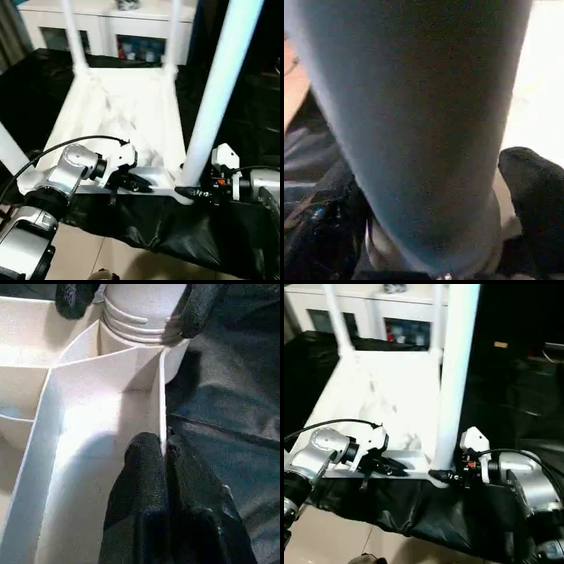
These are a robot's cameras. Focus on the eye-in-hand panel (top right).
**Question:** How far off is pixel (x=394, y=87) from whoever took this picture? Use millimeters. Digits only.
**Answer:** 41

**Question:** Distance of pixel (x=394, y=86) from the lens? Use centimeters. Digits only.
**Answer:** 4.1

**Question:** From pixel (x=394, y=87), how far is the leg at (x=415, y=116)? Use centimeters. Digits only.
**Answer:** 0.7

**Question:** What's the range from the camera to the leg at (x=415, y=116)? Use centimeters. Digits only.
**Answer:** 4.5

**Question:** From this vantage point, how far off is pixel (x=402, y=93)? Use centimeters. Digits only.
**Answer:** 4.2

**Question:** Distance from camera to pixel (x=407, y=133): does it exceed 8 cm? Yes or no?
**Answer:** No.

